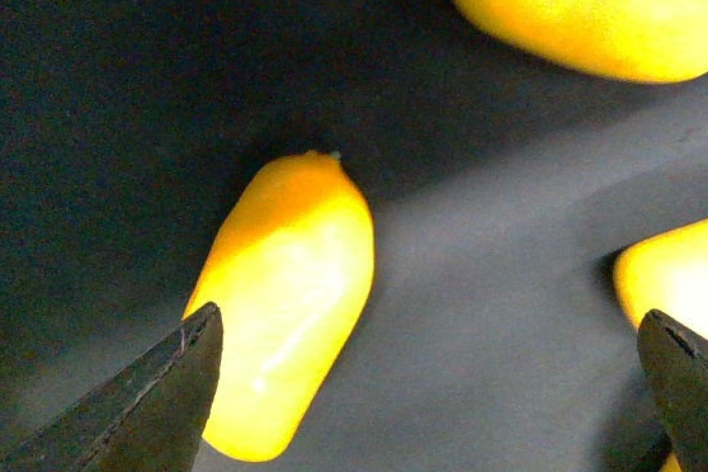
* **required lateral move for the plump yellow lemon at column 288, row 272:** left
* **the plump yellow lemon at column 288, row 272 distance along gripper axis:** 0.06 meters
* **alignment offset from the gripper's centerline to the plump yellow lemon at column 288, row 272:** left: 0.04 meters; down: 0.03 meters
